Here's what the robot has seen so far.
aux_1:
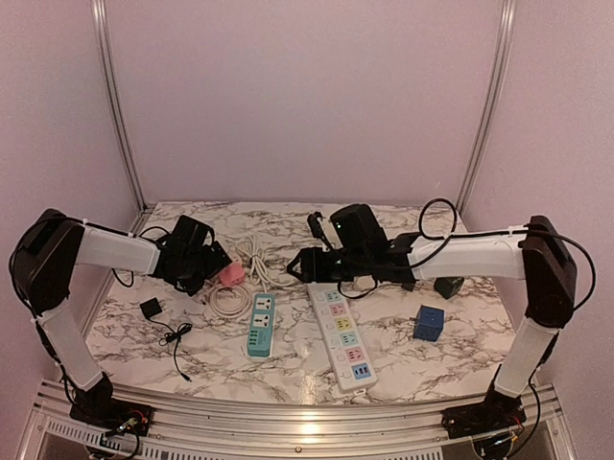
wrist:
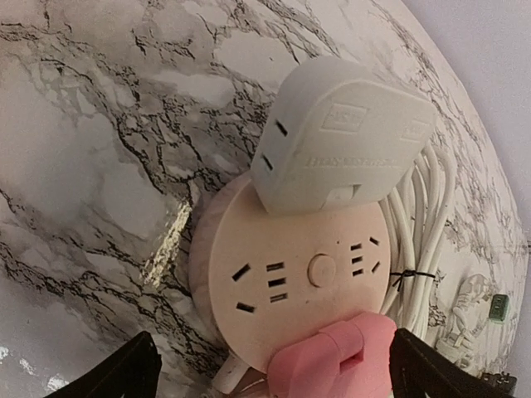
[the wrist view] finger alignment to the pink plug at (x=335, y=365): right 25 mm, then down 12 mm
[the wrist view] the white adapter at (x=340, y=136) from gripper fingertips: 78 mm
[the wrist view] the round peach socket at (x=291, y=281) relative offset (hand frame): right 7 mm, then up 14 mm, then forward 23 mm
